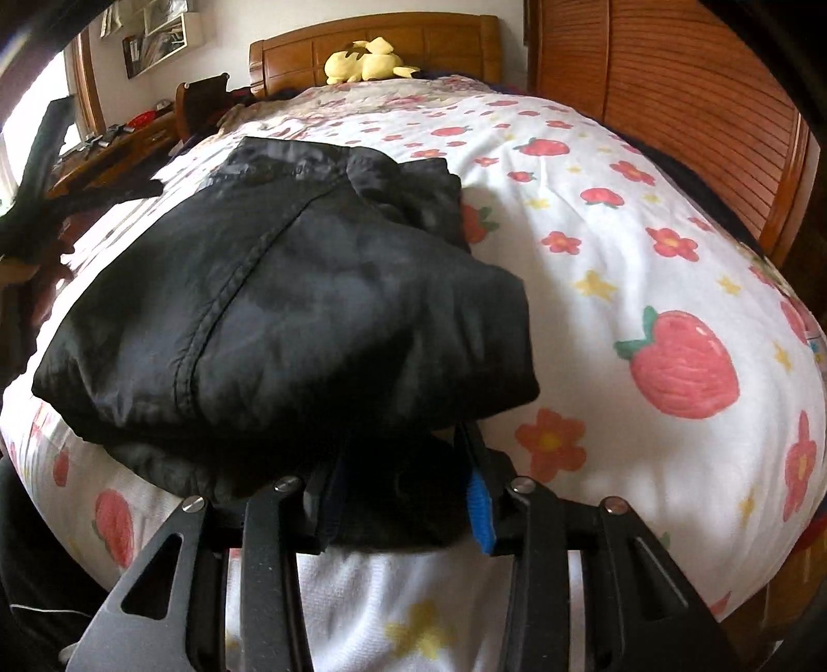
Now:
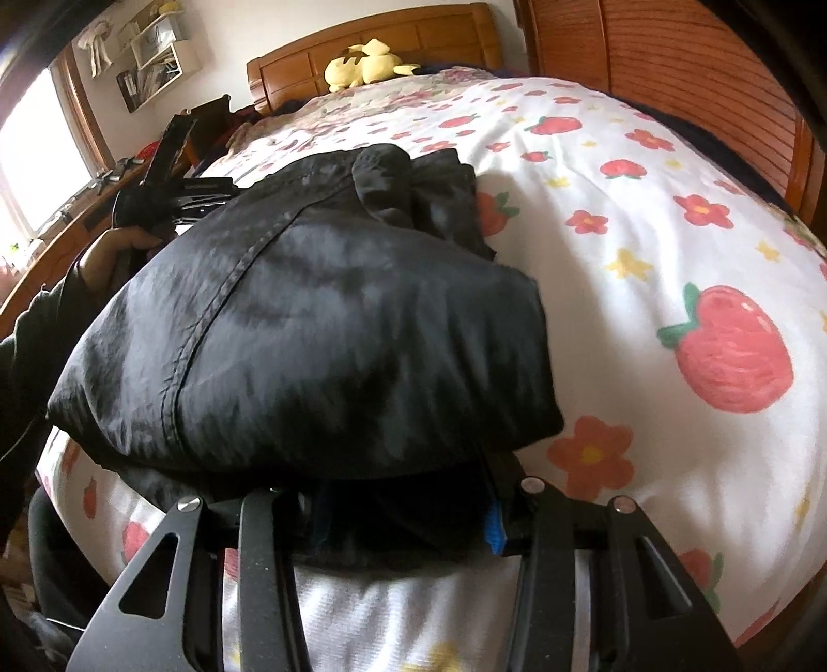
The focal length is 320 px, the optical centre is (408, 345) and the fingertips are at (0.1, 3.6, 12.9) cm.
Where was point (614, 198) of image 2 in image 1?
[589, 224]
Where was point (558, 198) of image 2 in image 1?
[537, 218]
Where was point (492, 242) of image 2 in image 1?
[474, 250]
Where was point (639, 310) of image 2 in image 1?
[600, 325]
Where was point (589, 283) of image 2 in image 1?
[557, 296]
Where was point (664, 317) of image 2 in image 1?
[623, 333]
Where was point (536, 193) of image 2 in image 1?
[517, 211]
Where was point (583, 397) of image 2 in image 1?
[545, 392]
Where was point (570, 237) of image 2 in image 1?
[544, 254]
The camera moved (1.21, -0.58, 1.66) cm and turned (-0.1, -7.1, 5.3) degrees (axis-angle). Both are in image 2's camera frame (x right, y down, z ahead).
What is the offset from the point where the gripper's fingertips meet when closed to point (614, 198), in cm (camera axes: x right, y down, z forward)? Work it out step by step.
Match in image 1: (589, 224)
Lens distortion: too large to triangulate
Estimated depth ≈ 19.8 cm
Right of the camera ≈ 16.6 cm
Down from the camera ≈ -11.9 cm
From the fingertips = (right, down, depth) − fingertips = (16.6, -11.9, 19.8) − (0.1, 3.6, 12.9) = (16.5, -15.5, 6.9) cm
Would the fingertips close on that exact spot? no
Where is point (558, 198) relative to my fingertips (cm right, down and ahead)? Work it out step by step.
Match in image 1: (537, 218)
Lens distortion: too large to triangulate
Estimated depth ≈ 22.4 cm
Right of the camera ≈ 12.5 cm
Down from the camera ≈ -12.2 cm
From the fingertips = (right, down, depth) − fingertips = (12.5, -12.2, 22.4) − (0.1, 3.6, 12.9) = (12.4, -15.8, 9.5) cm
Would the fingertips close on that exact spot? no
